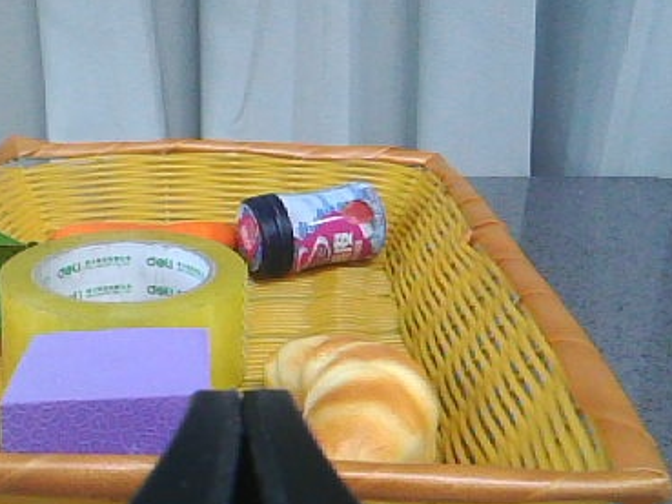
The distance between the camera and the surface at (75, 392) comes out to ten inches.
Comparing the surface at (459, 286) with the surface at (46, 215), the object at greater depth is the surface at (46, 215).
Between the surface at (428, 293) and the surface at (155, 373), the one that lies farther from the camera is the surface at (428, 293).
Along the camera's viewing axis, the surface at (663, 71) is twenty-eight inches out.
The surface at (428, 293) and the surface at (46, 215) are ten inches apart.
